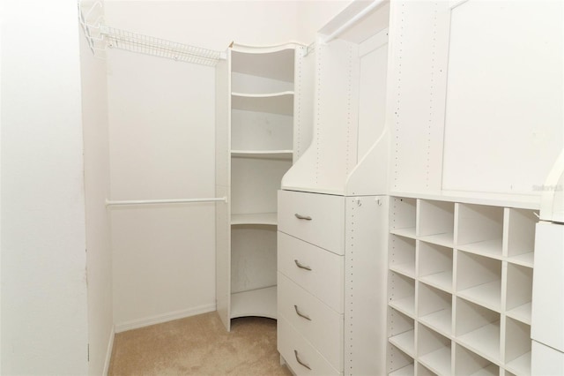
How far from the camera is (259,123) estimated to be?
226cm

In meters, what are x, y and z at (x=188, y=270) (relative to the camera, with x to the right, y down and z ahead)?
(-0.73, 0.64, 2.13)

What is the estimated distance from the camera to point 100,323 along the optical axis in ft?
4.37

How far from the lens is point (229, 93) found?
1.86 meters

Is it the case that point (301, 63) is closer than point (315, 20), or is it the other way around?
point (301, 63)

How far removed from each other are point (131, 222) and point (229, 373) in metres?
1.19

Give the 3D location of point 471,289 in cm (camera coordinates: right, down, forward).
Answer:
(67, 36, 96)

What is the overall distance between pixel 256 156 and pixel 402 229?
128cm

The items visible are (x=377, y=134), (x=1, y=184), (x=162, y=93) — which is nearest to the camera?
(x=1, y=184)

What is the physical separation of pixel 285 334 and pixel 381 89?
1.50 m

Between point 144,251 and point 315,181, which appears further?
point 144,251

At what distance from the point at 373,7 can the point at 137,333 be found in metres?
2.43

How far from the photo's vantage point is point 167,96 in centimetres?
200

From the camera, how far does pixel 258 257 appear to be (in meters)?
2.37

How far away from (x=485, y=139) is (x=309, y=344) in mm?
1213

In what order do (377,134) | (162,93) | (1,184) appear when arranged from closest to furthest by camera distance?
(1,184), (377,134), (162,93)

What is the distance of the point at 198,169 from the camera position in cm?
213

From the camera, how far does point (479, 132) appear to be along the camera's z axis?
115 cm

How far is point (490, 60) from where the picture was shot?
112 cm

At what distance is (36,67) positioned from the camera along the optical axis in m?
0.90

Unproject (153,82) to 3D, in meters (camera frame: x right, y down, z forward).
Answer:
(-0.92, -0.76, 1.96)

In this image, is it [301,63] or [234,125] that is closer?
[301,63]

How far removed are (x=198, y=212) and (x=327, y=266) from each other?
1280 mm
